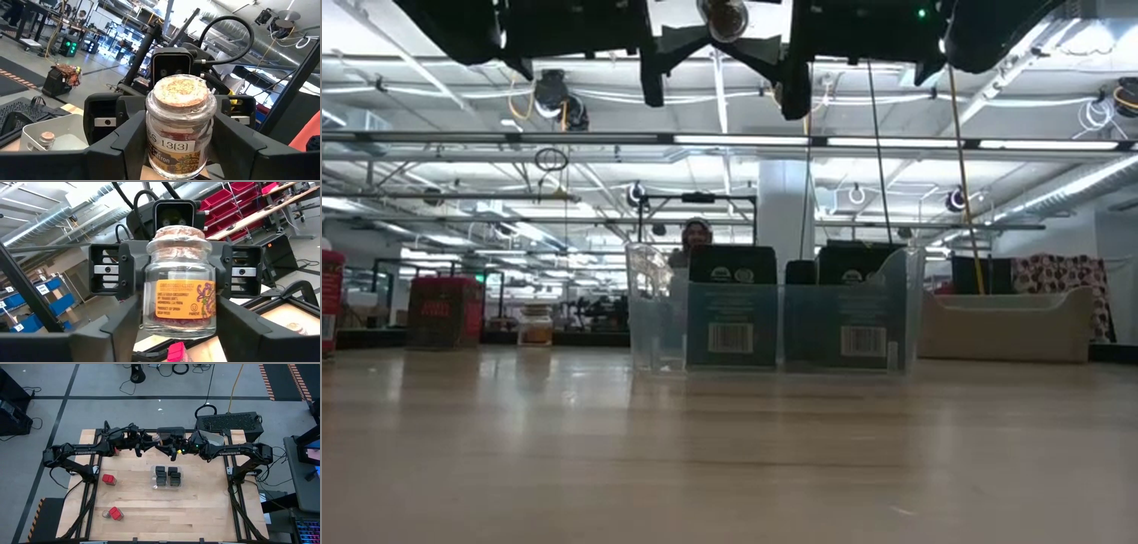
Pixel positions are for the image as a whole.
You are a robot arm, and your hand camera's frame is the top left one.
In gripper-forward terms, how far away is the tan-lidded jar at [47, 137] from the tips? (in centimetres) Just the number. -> 25
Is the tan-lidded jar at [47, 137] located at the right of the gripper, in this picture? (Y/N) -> N
